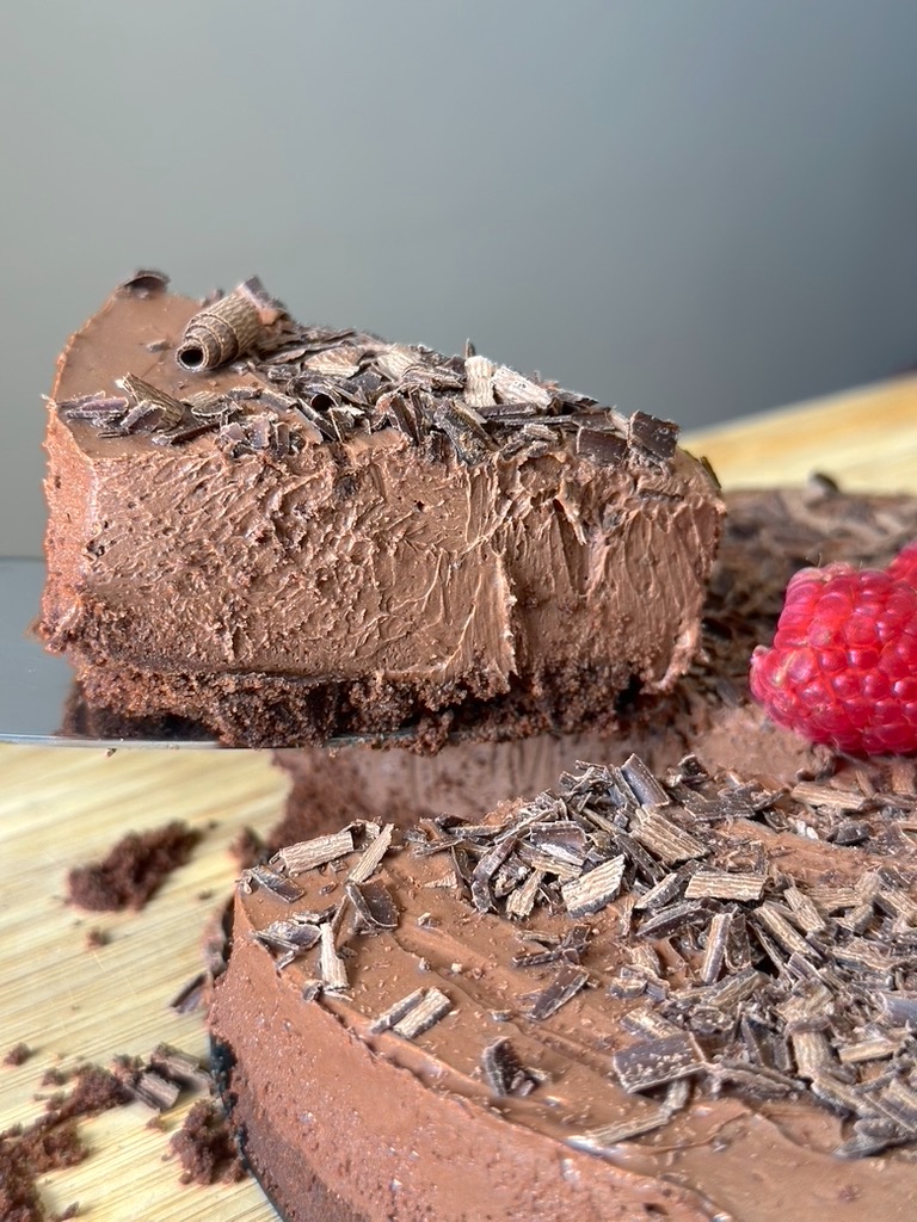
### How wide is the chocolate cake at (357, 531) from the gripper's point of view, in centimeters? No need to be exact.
5 centimeters

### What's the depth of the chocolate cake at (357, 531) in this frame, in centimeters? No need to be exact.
26 centimeters

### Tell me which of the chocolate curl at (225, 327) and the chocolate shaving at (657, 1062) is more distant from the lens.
The chocolate curl

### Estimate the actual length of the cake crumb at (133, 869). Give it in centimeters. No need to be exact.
2 centimeters

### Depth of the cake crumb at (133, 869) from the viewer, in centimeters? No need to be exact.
28 centimeters

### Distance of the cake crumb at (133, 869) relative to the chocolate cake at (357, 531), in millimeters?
63 millimeters

